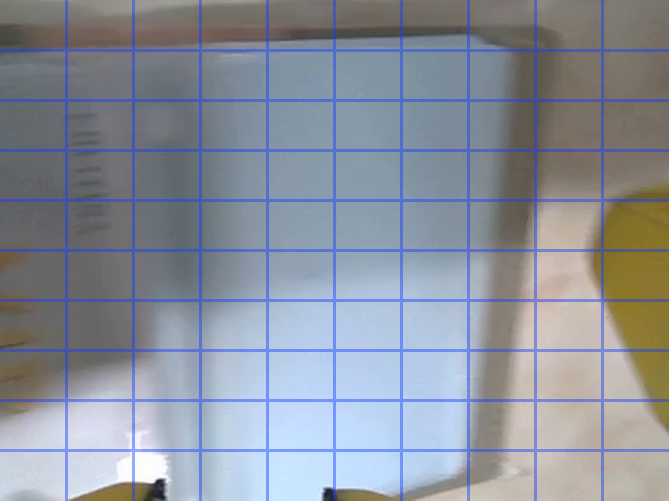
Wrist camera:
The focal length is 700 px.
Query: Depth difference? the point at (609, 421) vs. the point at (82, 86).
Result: 9.1 cm
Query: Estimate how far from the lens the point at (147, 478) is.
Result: 12.8 cm
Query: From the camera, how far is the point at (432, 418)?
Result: 16.2 cm
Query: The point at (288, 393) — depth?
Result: 13.8 cm
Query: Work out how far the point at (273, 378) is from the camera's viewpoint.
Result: 13.6 cm
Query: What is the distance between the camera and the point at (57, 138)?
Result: 10.9 cm
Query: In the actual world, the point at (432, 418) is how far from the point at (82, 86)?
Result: 10.4 cm
